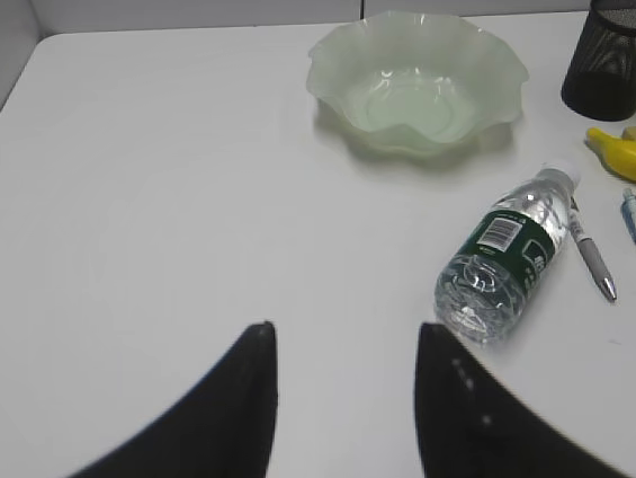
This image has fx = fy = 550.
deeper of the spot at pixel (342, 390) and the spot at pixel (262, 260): the spot at pixel (262, 260)
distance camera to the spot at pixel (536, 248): 387 millimetres
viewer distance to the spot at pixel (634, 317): 408 millimetres
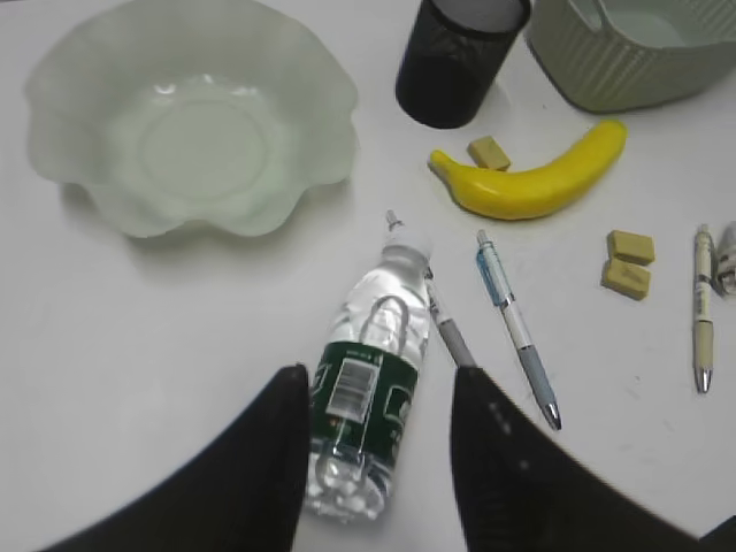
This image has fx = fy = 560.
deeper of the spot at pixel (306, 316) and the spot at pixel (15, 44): the spot at pixel (15, 44)
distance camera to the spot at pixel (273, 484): 84 millimetres
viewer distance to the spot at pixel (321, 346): 366 millimetres
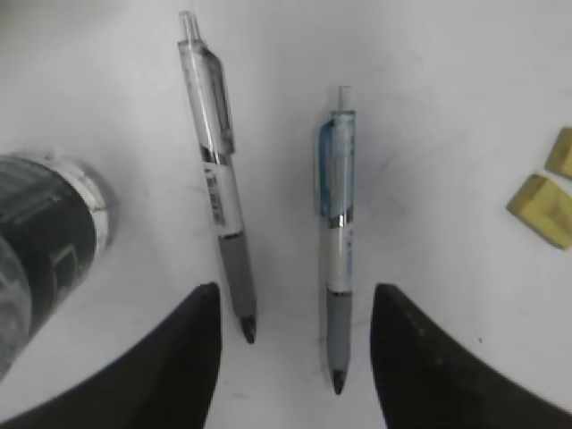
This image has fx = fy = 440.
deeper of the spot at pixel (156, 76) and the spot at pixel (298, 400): the spot at pixel (298, 400)
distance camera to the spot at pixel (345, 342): 219 millimetres
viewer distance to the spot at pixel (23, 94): 184 millimetres
